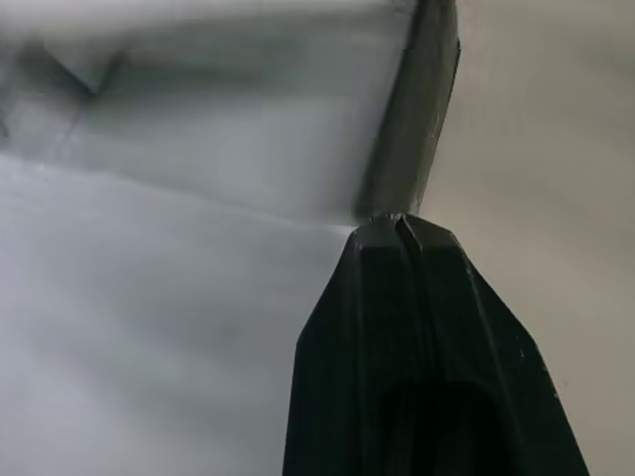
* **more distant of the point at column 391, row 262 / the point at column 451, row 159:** the point at column 451, row 159
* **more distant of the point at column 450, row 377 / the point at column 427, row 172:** the point at column 427, row 172
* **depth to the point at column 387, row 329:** 6 cm
